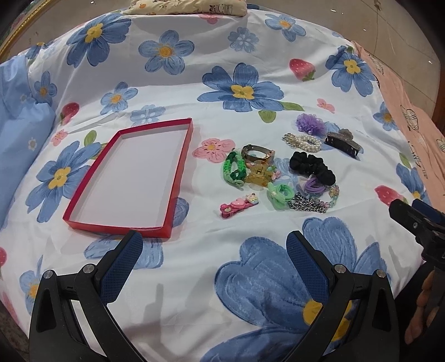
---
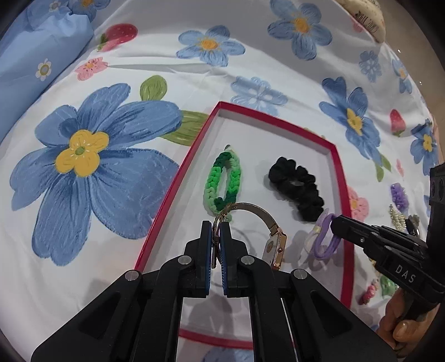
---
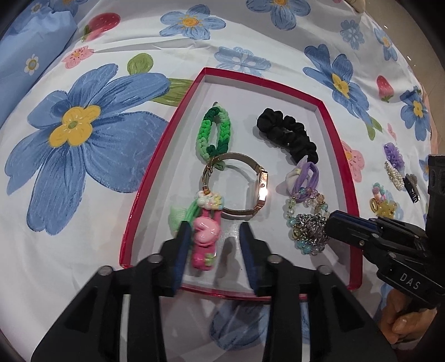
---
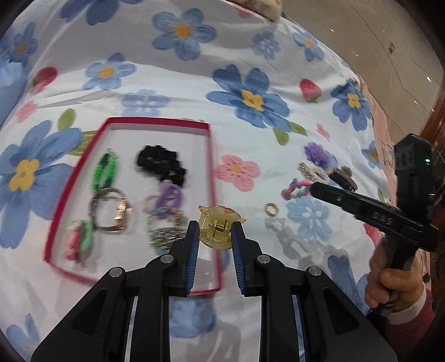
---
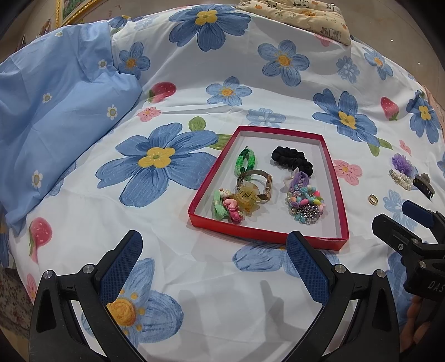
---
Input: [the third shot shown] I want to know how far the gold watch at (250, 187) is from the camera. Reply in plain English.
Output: From the lens, the gold watch at (250, 187) is about 16.5 cm away.
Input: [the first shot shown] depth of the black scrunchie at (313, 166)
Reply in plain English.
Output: The black scrunchie at (313, 166) is at a depth of 25.6 cm.
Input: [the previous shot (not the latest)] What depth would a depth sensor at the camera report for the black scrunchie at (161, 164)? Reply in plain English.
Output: Along the camera's viewing axis, the black scrunchie at (161, 164) is 24.2 cm out.
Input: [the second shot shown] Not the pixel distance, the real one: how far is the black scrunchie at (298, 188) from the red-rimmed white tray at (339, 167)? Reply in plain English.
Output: The 3D distance between the black scrunchie at (298, 188) and the red-rimmed white tray at (339, 167) comes to 10.2 cm.
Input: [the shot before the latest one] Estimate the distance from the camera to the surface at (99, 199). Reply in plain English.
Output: The surface at (99, 199) lies at roughly 19.9 cm from the camera.
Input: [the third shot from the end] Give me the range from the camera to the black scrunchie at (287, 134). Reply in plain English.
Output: The black scrunchie at (287, 134) is at a depth of 18.7 cm.
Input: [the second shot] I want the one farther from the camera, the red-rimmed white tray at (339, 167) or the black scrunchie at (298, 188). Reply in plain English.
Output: For the red-rimmed white tray at (339, 167) versus the black scrunchie at (298, 188), the deeper object is the red-rimmed white tray.
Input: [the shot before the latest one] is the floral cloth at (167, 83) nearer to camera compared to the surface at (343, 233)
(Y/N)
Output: N
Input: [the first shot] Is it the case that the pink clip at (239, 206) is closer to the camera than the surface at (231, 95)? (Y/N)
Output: Y
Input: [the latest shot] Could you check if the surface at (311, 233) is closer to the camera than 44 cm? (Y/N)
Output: Y
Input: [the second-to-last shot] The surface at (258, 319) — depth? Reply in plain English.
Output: Seen from the camera, the surface at (258, 319) lies at a depth of 14.0 cm.
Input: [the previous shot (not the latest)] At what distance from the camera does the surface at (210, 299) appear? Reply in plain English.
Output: The estimated depth of the surface at (210, 299) from the camera is 15.4 cm.
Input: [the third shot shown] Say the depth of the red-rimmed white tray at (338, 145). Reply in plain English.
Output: The red-rimmed white tray at (338, 145) lies at roughly 18.5 cm from the camera.
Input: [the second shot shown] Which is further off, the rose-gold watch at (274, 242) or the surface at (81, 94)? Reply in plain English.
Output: For the rose-gold watch at (274, 242) versus the surface at (81, 94), the deeper object is the surface at (81, 94).
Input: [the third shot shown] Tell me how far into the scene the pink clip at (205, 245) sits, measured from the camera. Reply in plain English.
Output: The pink clip at (205, 245) appears at a camera distance of 11.2 cm.
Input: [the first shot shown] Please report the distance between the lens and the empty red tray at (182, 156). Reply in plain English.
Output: From the lens, the empty red tray at (182, 156) is about 29.8 cm away.
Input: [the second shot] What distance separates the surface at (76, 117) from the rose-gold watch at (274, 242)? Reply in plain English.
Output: distance from the surface at (76, 117) to the rose-gold watch at (274, 242) is roughly 30.7 cm
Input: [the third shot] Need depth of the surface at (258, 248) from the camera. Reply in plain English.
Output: Relative to the camera, the surface at (258, 248) sits at a depth of 8.7 cm.
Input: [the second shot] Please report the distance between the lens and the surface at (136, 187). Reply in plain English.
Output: The scene depth at the surface at (136, 187) is 16.2 cm.
